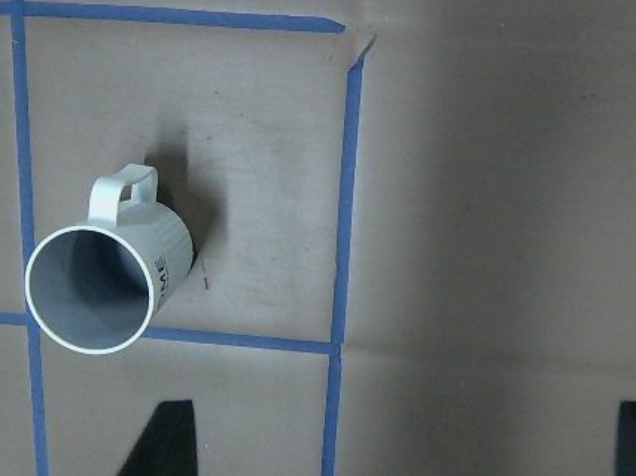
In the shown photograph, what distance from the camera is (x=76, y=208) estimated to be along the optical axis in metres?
0.529

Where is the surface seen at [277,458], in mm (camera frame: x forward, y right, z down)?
(573, -32, 177)

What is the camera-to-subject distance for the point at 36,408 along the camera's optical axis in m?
0.588

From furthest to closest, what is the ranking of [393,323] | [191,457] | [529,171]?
[393,323], [529,171], [191,457]

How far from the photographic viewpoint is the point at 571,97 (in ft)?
1.495

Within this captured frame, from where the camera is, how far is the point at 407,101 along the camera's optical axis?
47.1 centimetres

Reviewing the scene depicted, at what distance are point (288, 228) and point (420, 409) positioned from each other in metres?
0.175

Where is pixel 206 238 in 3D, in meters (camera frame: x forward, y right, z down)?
(0.523, -0.083, 0.000)

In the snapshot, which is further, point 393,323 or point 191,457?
point 393,323

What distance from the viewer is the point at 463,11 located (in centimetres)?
44.7

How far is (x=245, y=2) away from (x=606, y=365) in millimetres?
368

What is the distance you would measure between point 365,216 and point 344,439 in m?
0.185

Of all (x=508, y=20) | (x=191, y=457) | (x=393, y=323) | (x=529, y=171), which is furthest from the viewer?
(x=393, y=323)

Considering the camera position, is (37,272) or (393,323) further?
(393,323)

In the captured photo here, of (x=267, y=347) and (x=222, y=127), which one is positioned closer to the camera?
(x=222, y=127)

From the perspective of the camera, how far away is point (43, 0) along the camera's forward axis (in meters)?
0.478

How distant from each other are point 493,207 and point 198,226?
0.215 metres

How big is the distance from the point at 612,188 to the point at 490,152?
8.7 centimetres

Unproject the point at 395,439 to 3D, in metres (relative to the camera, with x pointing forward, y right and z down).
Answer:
(0.555, 0.061, 0.158)

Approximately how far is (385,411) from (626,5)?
34.0 cm

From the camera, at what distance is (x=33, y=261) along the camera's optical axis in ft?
1.433

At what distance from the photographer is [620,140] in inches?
18.13

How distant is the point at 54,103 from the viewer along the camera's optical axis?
503 mm
